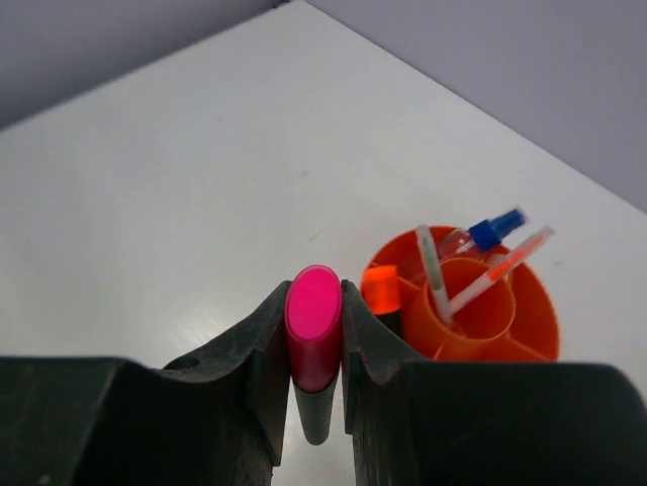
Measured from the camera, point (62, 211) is 42.4 centimetres away.
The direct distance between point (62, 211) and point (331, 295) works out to 42.4 centimetres.
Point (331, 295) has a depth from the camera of 11.9 centimetres.
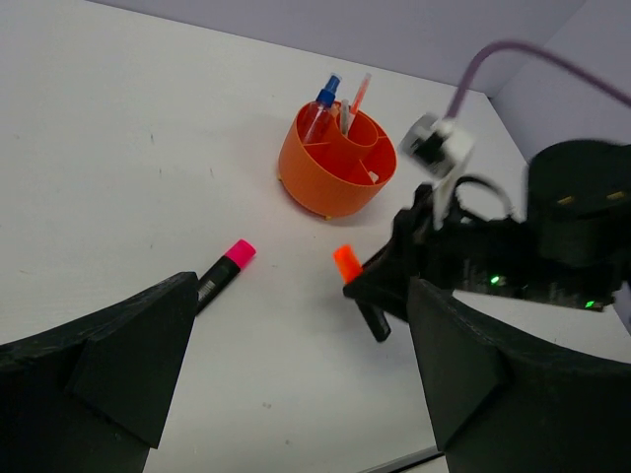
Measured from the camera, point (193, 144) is 52.1 centimetres away.
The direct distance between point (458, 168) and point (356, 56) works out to 62.2 centimetres.
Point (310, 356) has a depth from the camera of 43.8 centimetres.
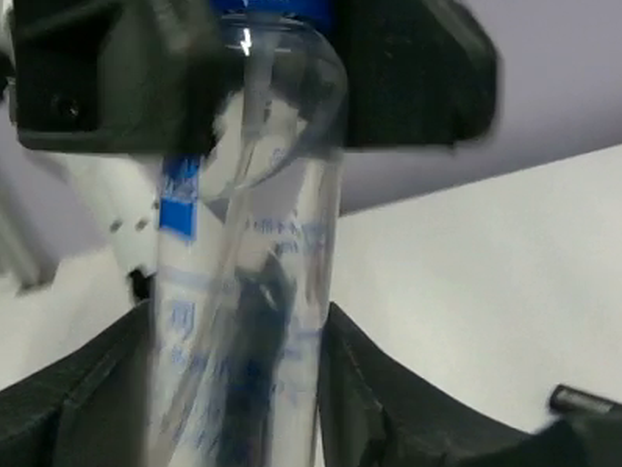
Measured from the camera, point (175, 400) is 10.0 centimetres away.
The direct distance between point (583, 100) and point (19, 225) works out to 69.3 centimetres.
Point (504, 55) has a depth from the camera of 70.7 centimetres.
